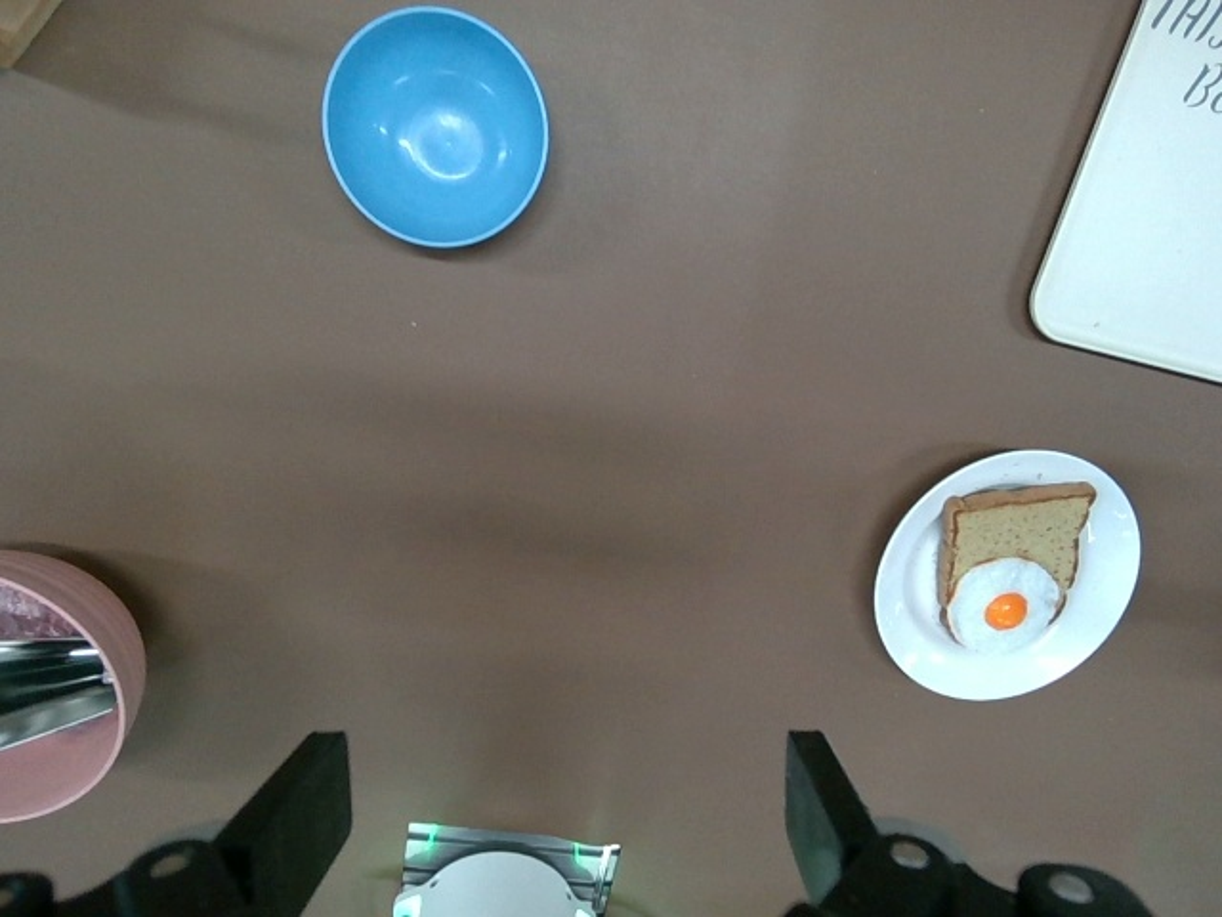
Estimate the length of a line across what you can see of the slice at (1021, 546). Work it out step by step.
Physical size ≈ 10.0 cm
Opposite edges: (939, 548), (1077, 546)
Size in pixels = √((1077 - 939)² + (548 - 546)²) = 138 px
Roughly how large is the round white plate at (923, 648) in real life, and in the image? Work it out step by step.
Physical size ≈ 22.3 cm
Opposite edges: (909, 673), (1106, 476)
Size in pixels = √((1106 - 909)² + (673 - 476)²) = 279 px
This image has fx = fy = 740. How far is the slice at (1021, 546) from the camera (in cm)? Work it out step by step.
Distance = focal length × physical size / size in pixels = 740 × 10.0 / 138 = 53.6 cm
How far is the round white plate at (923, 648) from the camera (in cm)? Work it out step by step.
Distance = focal length × physical size / size in pixels = 740 × 22.3 / 279 = 59.1 cm
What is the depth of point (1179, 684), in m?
0.682
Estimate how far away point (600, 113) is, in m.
0.500
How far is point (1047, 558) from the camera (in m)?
0.564
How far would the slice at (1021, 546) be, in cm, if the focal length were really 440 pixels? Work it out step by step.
Distance = focal length × physical size / size in pixels = 440 × 10.0 / 138 = 31.9 cm
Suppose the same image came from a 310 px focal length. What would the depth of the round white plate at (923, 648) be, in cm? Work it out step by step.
Distance = focal length × physical size / size in pixels = 310 × 22.3 / 279 = 24.8 cm
